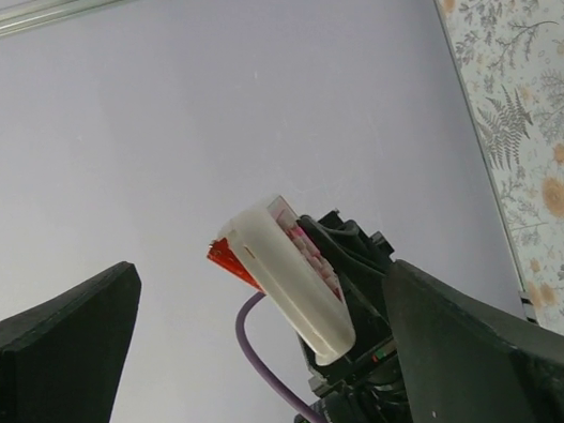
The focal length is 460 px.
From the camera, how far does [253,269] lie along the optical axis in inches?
5.38

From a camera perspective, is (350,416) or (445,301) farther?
(350,416)

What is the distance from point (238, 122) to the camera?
748 mm

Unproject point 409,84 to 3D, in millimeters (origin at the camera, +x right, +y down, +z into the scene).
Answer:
(206, -207, 761)

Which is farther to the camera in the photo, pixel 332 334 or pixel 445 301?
pixel 332 334

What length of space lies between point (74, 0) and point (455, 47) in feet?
1.938

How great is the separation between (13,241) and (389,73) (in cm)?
66.6

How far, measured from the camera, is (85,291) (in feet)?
0.369

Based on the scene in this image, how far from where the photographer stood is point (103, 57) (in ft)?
2.448

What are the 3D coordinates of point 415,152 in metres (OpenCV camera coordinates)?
(0.215, -0.095, 0.755)

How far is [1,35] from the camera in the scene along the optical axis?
740mm

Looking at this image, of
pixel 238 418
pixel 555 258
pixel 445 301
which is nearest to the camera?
pixel 445 301

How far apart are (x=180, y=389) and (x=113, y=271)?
657mm

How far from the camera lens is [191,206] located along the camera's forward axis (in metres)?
0.738

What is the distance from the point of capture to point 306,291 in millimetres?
135

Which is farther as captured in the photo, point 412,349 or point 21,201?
point 21,201

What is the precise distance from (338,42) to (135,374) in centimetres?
62.6

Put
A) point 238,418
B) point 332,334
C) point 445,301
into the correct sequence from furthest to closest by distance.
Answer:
point 238,418
point 332,334
point 445,301

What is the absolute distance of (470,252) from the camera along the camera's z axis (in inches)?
29.45

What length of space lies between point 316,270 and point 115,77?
2.296 feet

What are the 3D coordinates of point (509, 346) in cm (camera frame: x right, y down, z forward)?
(3.9, 2.3, 8.0)

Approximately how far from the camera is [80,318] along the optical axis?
0.102 meters

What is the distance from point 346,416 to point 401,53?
24.34 inches
